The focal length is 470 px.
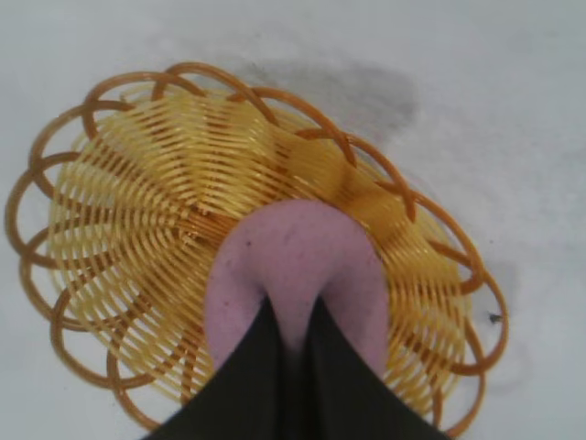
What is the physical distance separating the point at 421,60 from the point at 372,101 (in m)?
0.024

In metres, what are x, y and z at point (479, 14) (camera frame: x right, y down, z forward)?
(0.070, -0.075, 0.181)

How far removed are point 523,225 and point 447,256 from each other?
0.161 ft

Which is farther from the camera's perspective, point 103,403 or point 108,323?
point 103,403

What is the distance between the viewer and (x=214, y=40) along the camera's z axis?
186mm

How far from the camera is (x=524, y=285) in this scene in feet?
0.613

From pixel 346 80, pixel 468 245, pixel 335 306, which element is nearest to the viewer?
pixel 335 306

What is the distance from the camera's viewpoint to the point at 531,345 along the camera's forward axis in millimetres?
190

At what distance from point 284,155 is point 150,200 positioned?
5.5 centimetres

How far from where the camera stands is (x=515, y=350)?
191 millimetres

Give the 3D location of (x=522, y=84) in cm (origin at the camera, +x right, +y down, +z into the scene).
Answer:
(8.6, -4.8, 18.1)

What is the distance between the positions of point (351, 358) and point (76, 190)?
0.409 feet

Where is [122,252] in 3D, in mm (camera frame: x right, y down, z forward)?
(-66, 16, 180)

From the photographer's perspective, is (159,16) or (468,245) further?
(159,16)

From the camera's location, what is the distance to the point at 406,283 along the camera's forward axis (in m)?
0.170

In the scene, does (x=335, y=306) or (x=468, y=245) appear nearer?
(x=335, y=306)

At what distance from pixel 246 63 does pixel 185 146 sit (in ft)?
0.142

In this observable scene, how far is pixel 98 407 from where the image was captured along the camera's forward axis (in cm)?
22.2

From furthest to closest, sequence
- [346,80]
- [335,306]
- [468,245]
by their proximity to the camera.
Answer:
1. [346,80]
2. [468,245]
3. [335,306]

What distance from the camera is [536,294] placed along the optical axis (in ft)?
0.613

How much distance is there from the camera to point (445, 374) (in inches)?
6.53

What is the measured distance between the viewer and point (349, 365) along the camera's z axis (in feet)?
0.289

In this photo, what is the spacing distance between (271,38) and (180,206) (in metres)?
0.075
